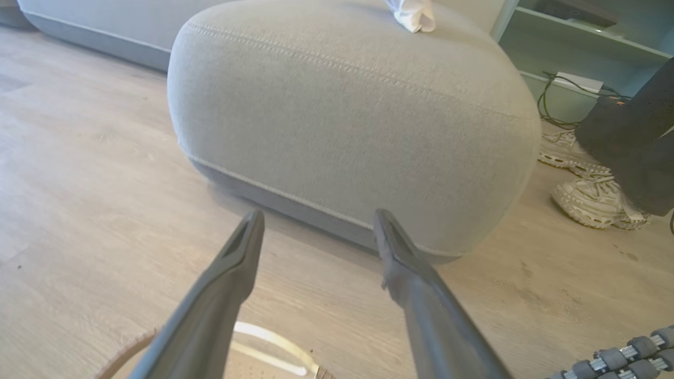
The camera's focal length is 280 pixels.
The seat at <351, 118> is at a depth of 373 millimetres.
The white cloth at <411, 11> is farther from the camera than pixel <293, 373> by 142 millimetres.
The camera is separated from pixel <539, 362> by 470 millimetres.
distance from pixel <25, 334> to the white cloth at <411, 11> is roughly 711 millimetres
